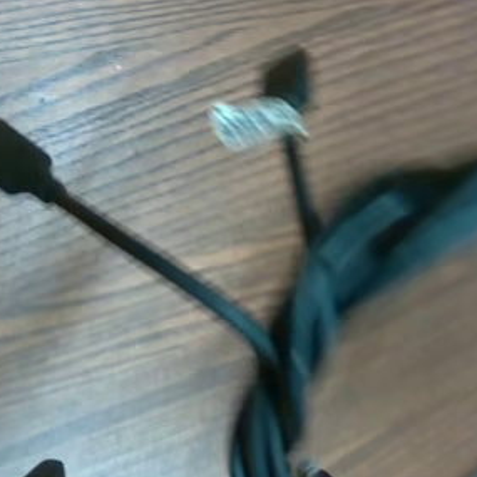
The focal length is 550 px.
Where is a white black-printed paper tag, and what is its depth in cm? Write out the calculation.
Position in the image: (253, 123)
Endpoints: (255, 99), (261, 142)
Apparent size = √((261 − 255)² + (142 − 99)²) = 43 px
True size ≈ 2.5 cm
Depth = focal length × true size ÷ apparent size = 550 × 2.5 ÷ 43 = 32.0 cm
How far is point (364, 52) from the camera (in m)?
0.347
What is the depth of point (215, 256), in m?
0.330
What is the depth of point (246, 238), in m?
0.336
